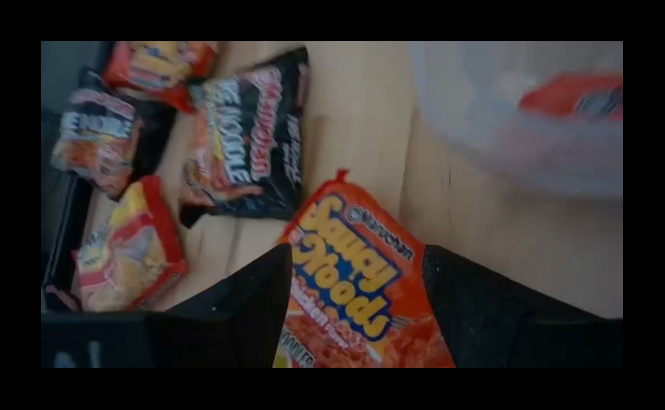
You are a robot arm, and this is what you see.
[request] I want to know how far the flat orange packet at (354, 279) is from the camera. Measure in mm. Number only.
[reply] 175
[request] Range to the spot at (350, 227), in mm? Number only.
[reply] 184
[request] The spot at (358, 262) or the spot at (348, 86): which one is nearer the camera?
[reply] spot at (358, 262)
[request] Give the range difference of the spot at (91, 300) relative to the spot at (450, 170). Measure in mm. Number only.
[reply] 69
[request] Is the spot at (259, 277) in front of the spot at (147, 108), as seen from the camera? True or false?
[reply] true
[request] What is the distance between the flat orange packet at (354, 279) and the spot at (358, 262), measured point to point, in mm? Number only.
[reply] 10
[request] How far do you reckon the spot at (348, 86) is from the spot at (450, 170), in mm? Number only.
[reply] 108
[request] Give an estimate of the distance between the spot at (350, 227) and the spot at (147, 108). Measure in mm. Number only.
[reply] 267
